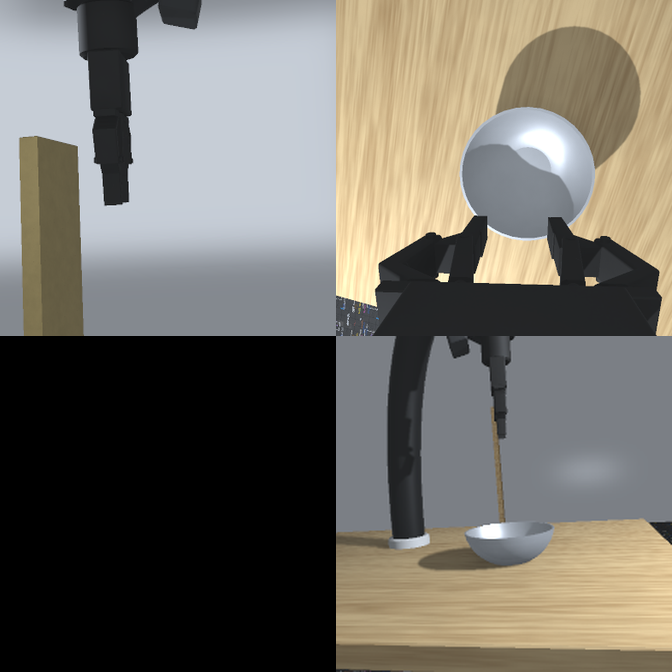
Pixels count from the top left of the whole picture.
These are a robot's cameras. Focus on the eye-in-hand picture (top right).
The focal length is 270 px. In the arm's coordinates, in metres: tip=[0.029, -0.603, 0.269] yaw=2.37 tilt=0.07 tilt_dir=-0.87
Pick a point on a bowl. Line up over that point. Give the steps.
Bowl: at (527, 172)
Going straight down, the gripper lands at: (529, 170)
Offset right in the image ≈ -0.004 m
Offset up in the image ≈ -0.002 m
Image right, in the arm's axes = (cos(yaw), sin(yaw)) = (cos(2.37), sin(2.37)) = (-0.717, 0.697)
Image up, in the arm's axes = (-sin(yaw), cos(yaw)) = (-0.697, -0.717)
Move = offset right × image right + offset up × image up = -0.004 × (-0.717, 0.697) + (-0.002) × (-0.697, -0.717) = (0.004, -0.001) m
Goal = tip + move = (0.029, -0.603) + (0.004, -0.001) = (0.033, -0.604) m
Distance to move = √(0.004² + (-0.001)²) = 0.004 m
Lined up before moving (within 0.02 m)? 0.004 < 0.02, so yes
